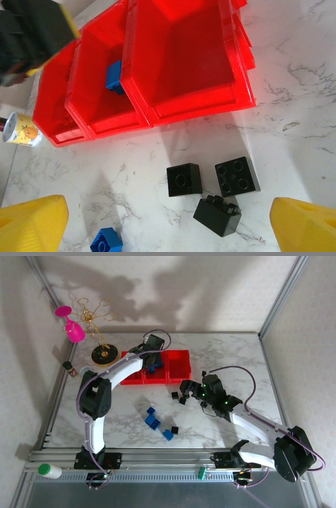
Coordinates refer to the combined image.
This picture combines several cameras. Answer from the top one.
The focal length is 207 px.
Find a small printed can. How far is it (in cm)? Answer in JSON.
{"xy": [18, 129], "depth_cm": 46.5}
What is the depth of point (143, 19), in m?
0.255
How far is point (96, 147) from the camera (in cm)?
36.3
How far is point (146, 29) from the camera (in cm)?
25.7
